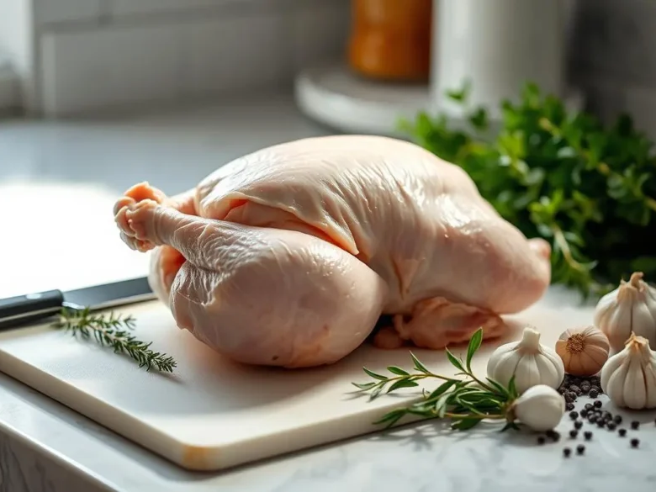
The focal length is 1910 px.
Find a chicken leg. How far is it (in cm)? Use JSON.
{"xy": [256, 286], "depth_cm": 119.5}
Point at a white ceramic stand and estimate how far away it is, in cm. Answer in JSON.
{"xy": [369, 101], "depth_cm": 189.6}
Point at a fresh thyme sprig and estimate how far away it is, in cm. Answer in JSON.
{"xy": [449, 393], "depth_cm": 119.7}
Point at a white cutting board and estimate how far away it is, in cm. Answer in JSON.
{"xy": [255, 396], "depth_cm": 120.7}
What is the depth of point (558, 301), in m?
1.41
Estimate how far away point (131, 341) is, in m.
1.28
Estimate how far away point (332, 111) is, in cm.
191.5
